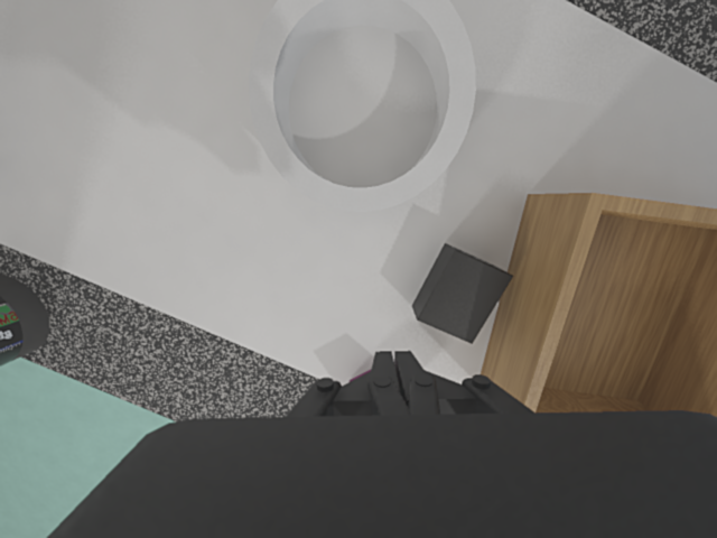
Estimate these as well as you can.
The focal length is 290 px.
Pick the farther one: the spot at pixel (57, 414) or the tray at (616, 309).
spot at pixel (57, 414)
What depth would a depth sensor at the camera report for the block at (459, 294), in cm? Number only.
14.5
Depth-wise, how much farther is the spot at pixel (266, 168) than the spot at pixel (472, 103), in cm? Number only.
3.3
